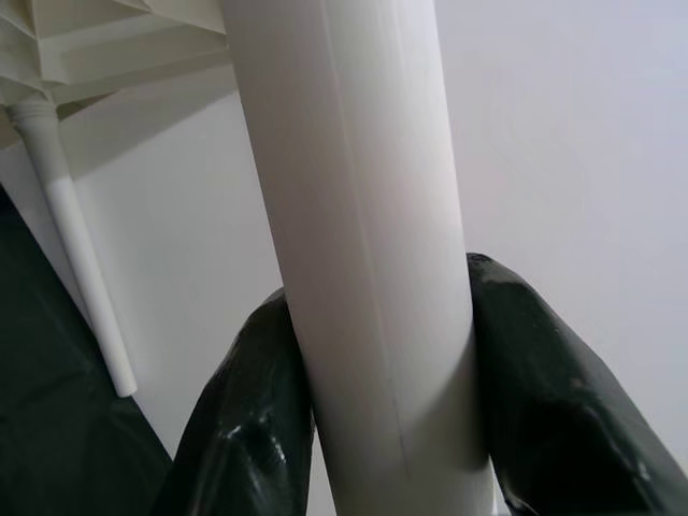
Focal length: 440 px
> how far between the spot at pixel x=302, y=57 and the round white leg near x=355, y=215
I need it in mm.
23 mm
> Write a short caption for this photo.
White tube between dark gripper fingers
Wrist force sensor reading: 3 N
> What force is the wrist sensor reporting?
3 N
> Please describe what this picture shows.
Two shiny dark gripper fingers are on either side of a smooth white tube, with a ribbed white piece and another white tube at the left against a pale background.
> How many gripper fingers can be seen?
Two gripper fingers can be seen.
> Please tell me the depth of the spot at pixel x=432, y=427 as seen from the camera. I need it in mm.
67 mm
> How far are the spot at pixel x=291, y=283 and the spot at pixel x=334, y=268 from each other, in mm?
10 mm
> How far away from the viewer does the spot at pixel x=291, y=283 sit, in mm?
70 mm
